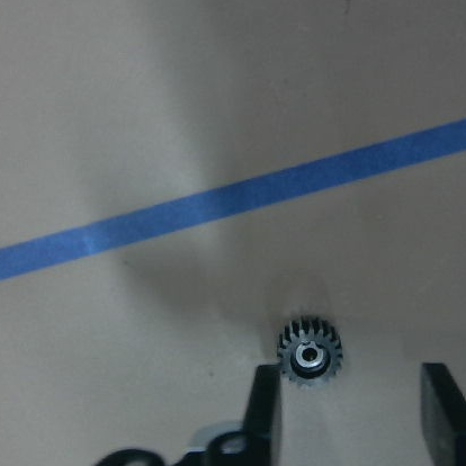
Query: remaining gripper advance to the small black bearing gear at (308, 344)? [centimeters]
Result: Close to 1.3 centimeters.
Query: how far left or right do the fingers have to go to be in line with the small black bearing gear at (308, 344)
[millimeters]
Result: Best guess: 13 millimeters to the left.
